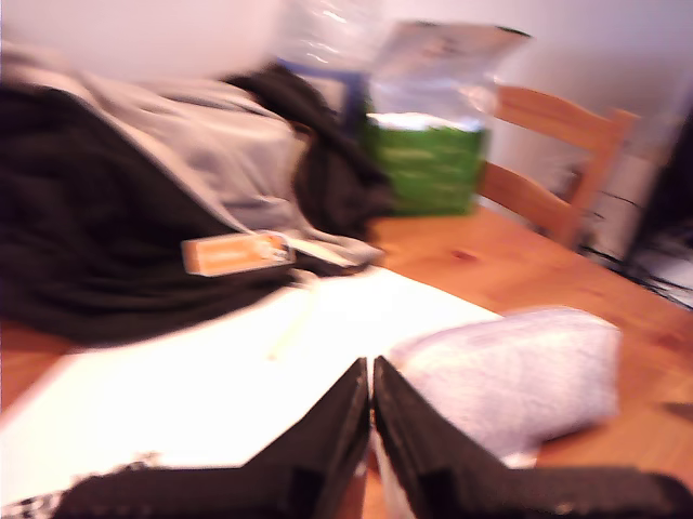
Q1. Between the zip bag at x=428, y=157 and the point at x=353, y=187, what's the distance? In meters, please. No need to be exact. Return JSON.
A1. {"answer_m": 0.13}

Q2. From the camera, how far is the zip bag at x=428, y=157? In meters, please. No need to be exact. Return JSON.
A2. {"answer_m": 0.66}

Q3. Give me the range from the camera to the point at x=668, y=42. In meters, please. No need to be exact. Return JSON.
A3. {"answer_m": 1.28}

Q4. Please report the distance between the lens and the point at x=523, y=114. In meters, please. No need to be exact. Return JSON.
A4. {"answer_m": 0.82}

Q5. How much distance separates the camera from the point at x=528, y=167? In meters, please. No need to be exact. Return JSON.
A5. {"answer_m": 1.37}

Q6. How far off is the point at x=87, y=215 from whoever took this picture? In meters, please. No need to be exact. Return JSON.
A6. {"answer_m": 0.44}

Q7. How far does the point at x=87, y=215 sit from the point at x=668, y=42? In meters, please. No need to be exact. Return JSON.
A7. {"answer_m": 1.46}

